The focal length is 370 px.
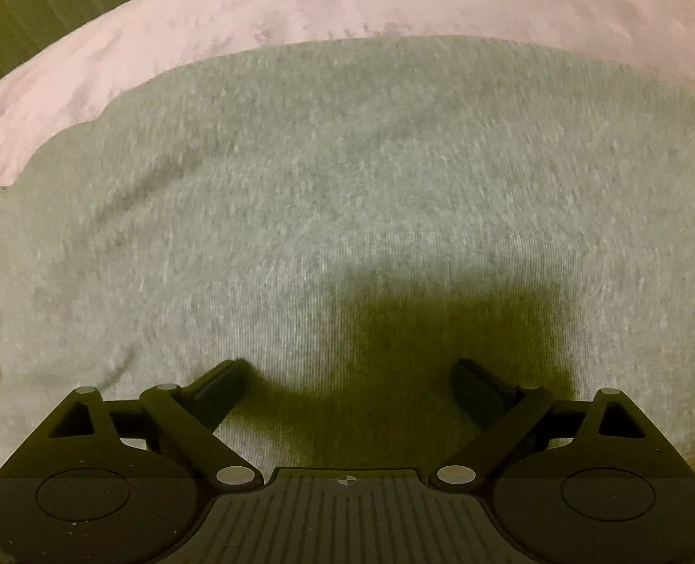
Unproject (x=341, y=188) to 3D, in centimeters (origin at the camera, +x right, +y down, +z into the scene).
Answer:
(-0.3, -4.6, 17.8)

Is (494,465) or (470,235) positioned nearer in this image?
(494,465)

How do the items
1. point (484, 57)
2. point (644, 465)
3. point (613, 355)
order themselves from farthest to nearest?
point (484, 57), point (613, 355), point (644, 465)

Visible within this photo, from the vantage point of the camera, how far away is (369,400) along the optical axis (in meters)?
0.149

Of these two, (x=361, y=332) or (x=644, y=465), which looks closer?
(x=644, y=465)

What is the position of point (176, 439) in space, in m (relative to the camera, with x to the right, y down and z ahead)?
(-0.038, 0.035, 0.072)

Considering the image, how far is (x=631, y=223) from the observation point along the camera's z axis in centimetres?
15.9

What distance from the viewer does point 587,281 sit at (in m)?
0.154

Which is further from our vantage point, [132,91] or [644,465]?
[132,91]

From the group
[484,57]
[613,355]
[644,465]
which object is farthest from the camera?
[484,57]

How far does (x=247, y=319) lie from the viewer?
0.164 m

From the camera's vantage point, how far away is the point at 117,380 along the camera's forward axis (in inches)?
6.21

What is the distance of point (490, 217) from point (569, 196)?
0.050 meters

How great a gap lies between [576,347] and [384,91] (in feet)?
0.559

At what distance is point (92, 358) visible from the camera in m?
0.157

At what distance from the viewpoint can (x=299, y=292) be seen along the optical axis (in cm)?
16.5

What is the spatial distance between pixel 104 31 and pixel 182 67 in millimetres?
179

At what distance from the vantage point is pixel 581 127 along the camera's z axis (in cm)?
17.9

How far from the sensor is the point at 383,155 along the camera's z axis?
0.597 ft

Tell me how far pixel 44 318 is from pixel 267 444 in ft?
0.468

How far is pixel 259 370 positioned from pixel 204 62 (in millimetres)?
200

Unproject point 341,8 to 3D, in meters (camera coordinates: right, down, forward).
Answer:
(-0.005, -0.197, 0.216)

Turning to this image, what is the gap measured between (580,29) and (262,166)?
282mm
